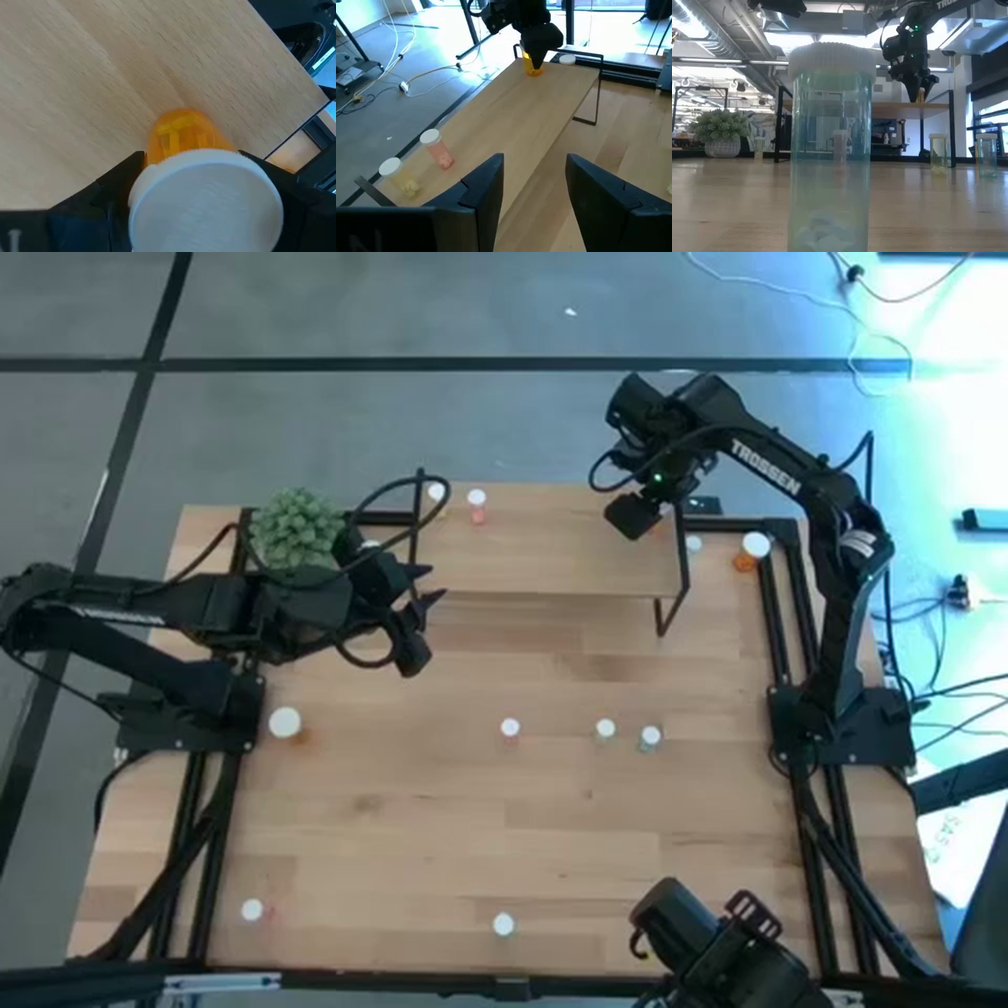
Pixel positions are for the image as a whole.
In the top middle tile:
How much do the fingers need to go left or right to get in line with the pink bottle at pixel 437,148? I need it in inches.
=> 4.6 to the left
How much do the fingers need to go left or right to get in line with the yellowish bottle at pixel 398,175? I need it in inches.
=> 6.1 to the left
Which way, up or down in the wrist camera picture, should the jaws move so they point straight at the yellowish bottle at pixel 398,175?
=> down
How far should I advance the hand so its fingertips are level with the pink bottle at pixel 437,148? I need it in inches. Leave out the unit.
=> 7.3
